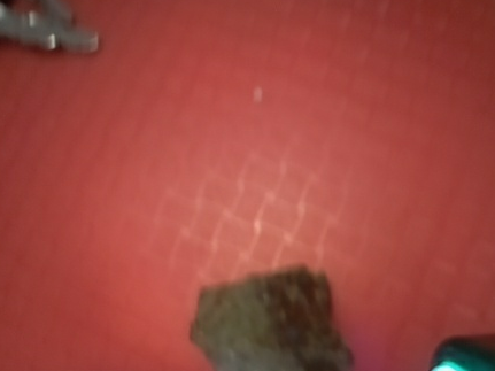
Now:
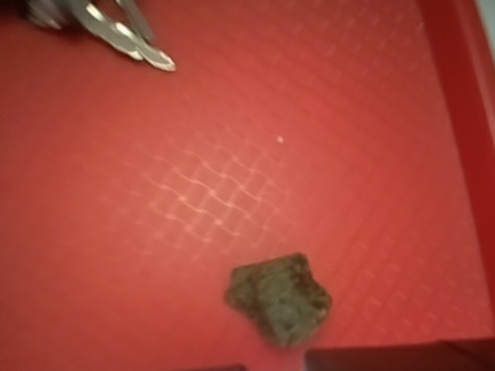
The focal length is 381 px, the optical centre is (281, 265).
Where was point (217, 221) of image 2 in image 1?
[184, 231]
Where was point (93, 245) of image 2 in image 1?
[28, 299]
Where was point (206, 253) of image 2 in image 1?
[175, 282]
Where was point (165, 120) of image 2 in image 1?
[98, 111]
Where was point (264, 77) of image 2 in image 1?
[220, 19]
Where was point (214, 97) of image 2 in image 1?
[156, 63]
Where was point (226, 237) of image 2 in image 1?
[201, 252]
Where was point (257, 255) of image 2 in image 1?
[252, 270]
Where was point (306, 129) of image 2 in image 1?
[292, 69]
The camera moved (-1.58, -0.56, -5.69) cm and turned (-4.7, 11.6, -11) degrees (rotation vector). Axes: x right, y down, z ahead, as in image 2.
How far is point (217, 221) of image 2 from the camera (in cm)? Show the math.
In image 1: (184, 231)
Lens distortion: small
Corrected for the turn = (184, 231) rotated by (4.7, -11.6, 11) degrees = (107, 168)
Parallax in x = 107 - 217 = -110 px
Pixels from centre = 107 - 281 = -174 px
Depth = (focal length * move right - pixels from centre * move ahead) / parallax = (381 * (-1.58) - (-174) * (-5.69)) / (-110) = (-601.98 - 990.06) / (-110) = -1592.04 / (-110) = 14.5 cm
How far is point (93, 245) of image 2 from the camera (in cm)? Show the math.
In image 1: (28, 299)
Lens distortion: too large to triangulate
Depth by eye ≈ 13.9 cm
